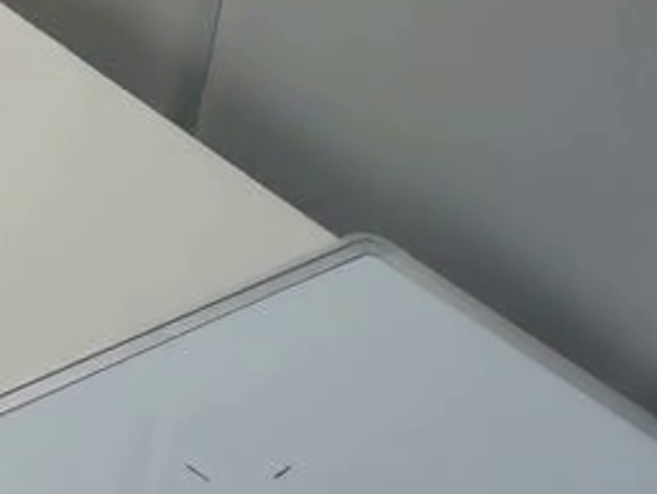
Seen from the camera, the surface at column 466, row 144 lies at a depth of 91.3 centimetres.
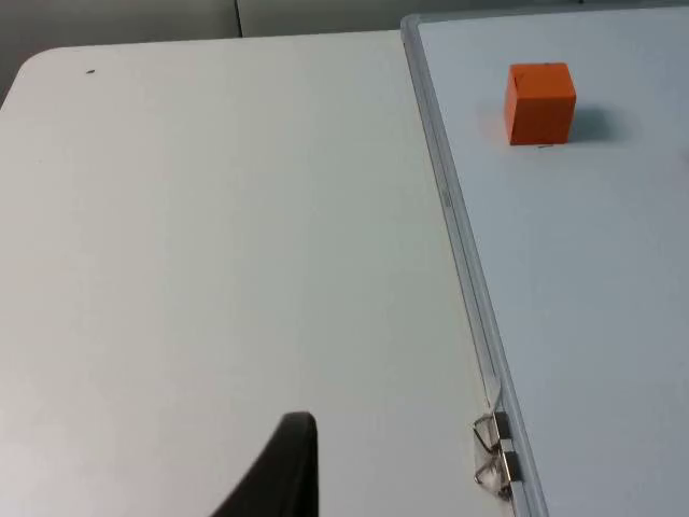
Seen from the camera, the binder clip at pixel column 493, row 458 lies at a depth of 40.9 centimetres.
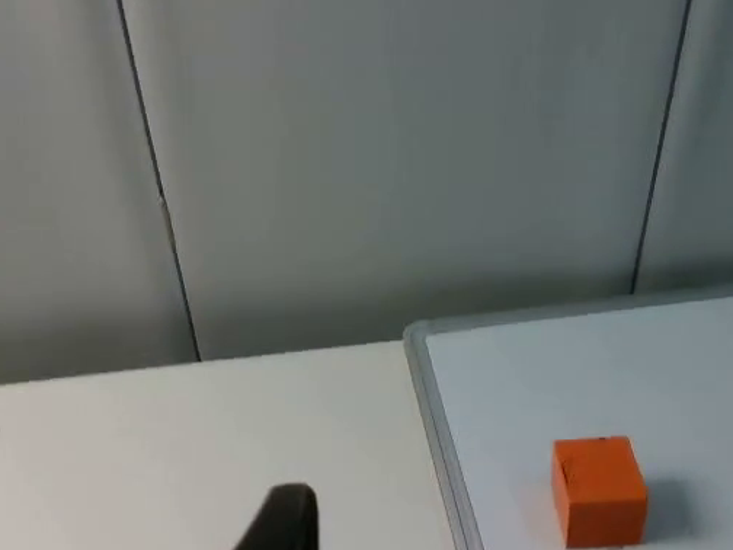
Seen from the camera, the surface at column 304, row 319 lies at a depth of 81.6 centimetres.
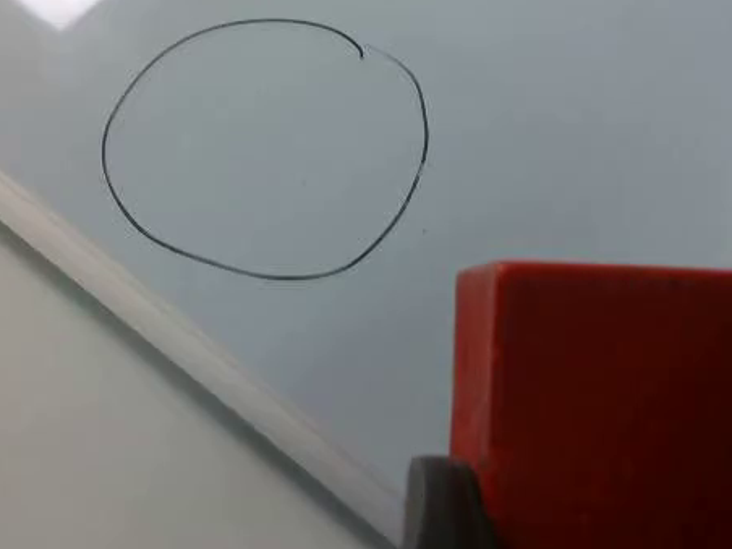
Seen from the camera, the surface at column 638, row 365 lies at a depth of 11.1 centimetres.
